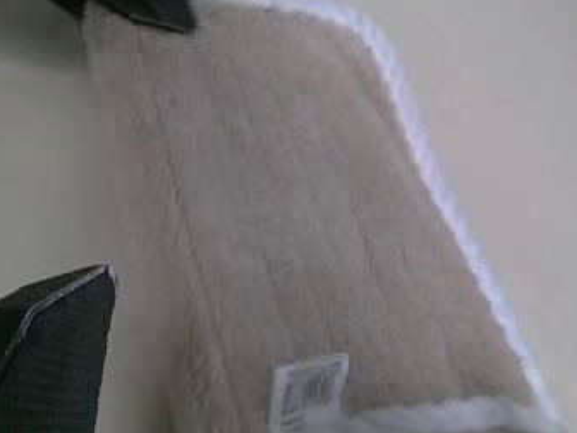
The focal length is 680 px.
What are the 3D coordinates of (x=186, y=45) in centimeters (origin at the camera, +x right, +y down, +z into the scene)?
(-3.6, -6.1, 24.3)

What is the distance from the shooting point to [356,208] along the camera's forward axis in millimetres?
225

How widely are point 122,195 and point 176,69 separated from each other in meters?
0.06

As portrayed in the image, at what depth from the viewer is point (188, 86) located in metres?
0.23

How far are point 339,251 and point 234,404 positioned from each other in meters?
0.07

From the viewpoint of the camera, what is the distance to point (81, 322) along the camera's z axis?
0.291 ft

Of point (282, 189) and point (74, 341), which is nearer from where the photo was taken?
point (74, 341)

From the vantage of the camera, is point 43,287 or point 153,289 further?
point 153,289

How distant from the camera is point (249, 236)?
0.653ft

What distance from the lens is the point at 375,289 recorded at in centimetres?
20.3

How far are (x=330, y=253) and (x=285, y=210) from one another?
0.02 m

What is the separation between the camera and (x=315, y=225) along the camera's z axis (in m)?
0.21

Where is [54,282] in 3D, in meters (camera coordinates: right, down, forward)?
(-0.031, 0.009, 0.090)

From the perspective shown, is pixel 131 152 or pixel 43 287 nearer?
pixel 43 287

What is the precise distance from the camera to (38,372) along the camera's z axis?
7.3cm

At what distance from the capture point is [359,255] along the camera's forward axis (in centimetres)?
21.2

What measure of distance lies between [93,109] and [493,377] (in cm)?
14.5

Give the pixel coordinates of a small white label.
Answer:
[309, 389]
